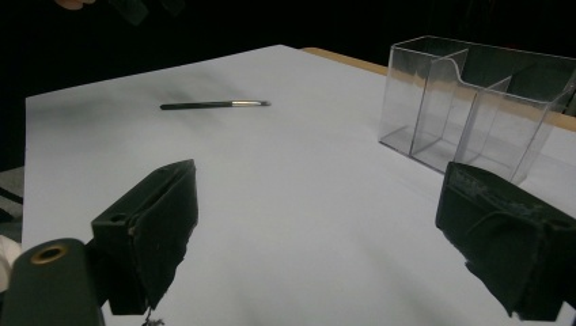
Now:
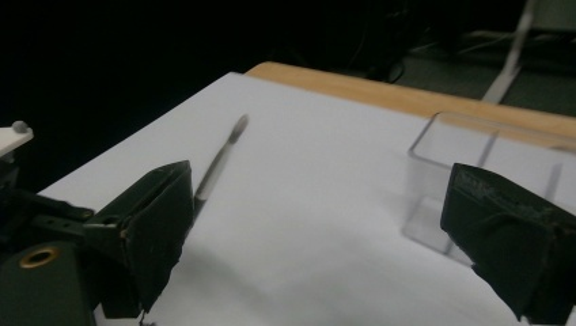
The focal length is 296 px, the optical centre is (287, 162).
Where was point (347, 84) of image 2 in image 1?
[377, 68]
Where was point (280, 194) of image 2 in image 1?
[291, 109]
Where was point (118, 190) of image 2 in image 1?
[166, 89]
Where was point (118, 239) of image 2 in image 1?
on the gripper
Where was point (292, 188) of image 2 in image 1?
[302, 107]
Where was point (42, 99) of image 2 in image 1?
[128, 41]
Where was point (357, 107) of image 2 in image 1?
[378, 76]
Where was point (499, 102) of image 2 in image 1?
hidden
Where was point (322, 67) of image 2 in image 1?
hidden
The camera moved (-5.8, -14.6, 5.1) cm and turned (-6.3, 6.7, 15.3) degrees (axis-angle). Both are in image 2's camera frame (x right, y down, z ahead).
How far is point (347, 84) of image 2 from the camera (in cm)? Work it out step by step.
Match in image 1: (377, 68)
Lens distortion: small
Corrected for the turn = (377, 68) rotated by (6.3, -6.7, -15.3) degrees = (311, 17)
Shift in y = 17 − 84 = -67 px
Pixels from centre = 17 − 162 = -145 px
Depth = (focal length × move down − pixels from centre × move ahead) / shift = (296 × (-14.6) − (-145) × 5.1) / (-67) = (-4321.6 − (-739.5)) / (-67) = -3582.1 / (-67) = 53.5 cm
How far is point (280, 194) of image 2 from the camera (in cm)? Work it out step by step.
Match in image 1: (291, 109)
Lens distortion: small
Corrected for the turn = (291, 109) rotated by (6.3, -6.7, -15.3) degrees = (237, 80)
Shift in y = 80 − 194 = -114 px
Pixels from centre = 80 − 162 = -82 px
Depth = (focal length × move down − pixels from centre × move ahead) / shift = (296 × (-14.6) − (-82) × 5.1) / (-114) = (-4321.6 − (-418.2)) / (-114) = -3903.4 / (-114) = 34.2 cm
